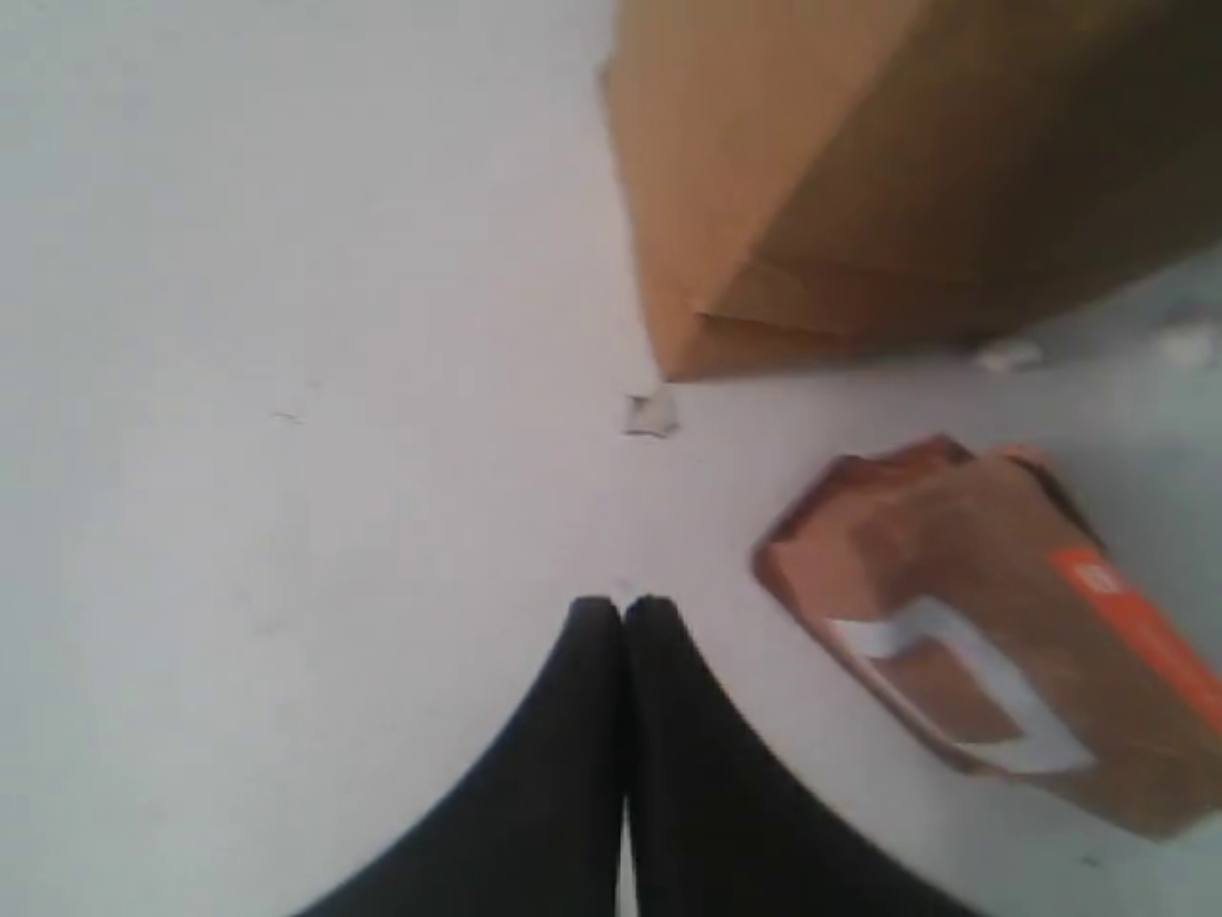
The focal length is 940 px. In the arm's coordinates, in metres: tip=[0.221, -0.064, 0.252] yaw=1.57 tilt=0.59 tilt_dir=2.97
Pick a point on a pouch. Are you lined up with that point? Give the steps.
Pouch: at (1003, 619)
Where the gripper would land: (537, 641)
Gap right in the image ≈ 0.110 m
Gap up in the image ≈ 0.007 m
Image right, in the arm's axes = (cos(yaw), sin(yaw)) = (cos(1.57), sin(1.57)) = (0.001, 1.000)
Image up, in the arm's axes = (-sin(yaw), cos(yaw)) = (-1.000, 0.001)
Move = gap right * image right + gap up * image up = 0.110 * (0.001, 1.000) + 0.007 * (-1.000, 0.001) = (-0.007, 0.110) m
New position = tip + move = (0.221, -0.064) + (-0.007, 0.110) = (0.214, 0.046) m
Distance to move = sqrt((-0.007)^2 + 0.110^2) = 0.110 m
Lined up (within 0.02 m)? 0.110 >= 0.02, so no
